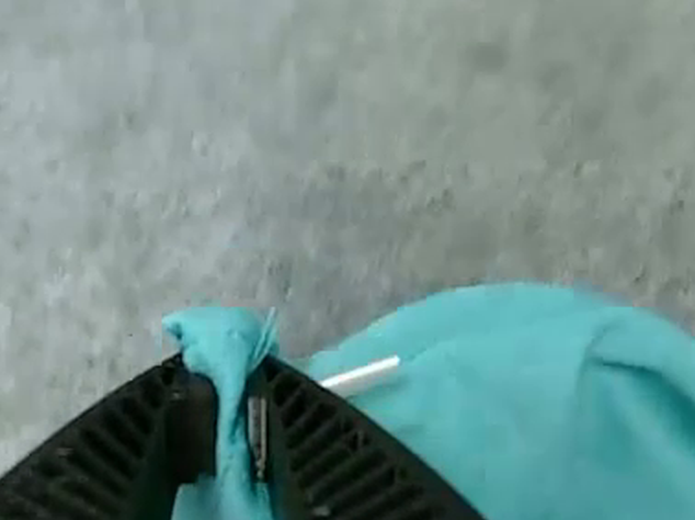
- Straight-line distance, the point at (239, 460) to the point at (267, 300)? Answer in centimetres.
- Approximately 3.5 centimetres
- Which is closer to where the photo was taken from, the point at (626, 142) or the point at (239, 460)?
- The point at (239, 460)
- Give me the range from the camera to the point at (267, 300). Answer in centimetres.
- Approximately 14.8 centimetres
- What's the distance from my viewpoint to the point at (357, 129)? Answer in centimetres.
- Approximately 14.9 centimetres
- How far is the point at (660, 114) from me, looking through this camera? Answer in centimetres.
- Approximately 15.7 centimetres
